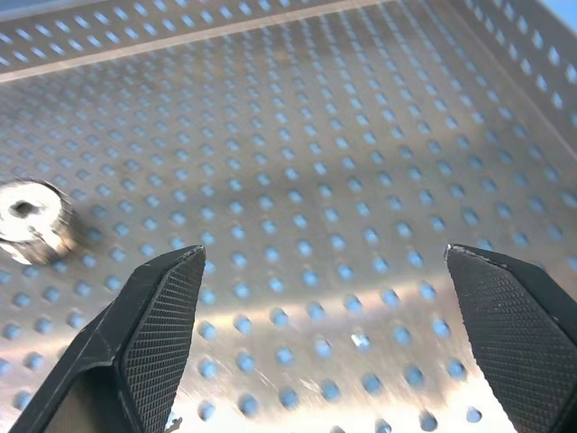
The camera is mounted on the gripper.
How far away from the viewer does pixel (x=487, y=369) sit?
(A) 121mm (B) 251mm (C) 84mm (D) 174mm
(C) 84mm
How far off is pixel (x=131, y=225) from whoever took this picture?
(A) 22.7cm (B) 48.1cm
(A) 22.7cm
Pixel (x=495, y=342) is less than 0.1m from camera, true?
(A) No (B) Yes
(B) Yes
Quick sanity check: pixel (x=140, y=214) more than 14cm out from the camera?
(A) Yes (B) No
(A) Yes
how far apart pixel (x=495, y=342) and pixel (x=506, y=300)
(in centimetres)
1.1cm
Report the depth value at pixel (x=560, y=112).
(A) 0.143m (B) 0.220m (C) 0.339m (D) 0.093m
(B) 0.220m
